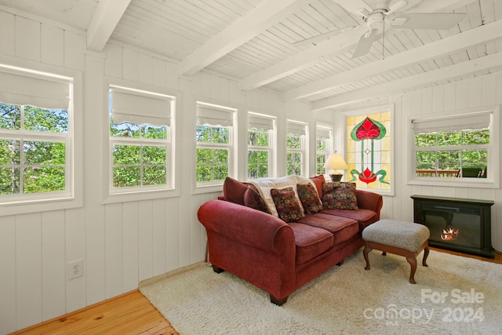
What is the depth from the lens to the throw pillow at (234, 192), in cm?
276.2
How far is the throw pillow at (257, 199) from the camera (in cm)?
262.3
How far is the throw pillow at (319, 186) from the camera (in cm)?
380.7
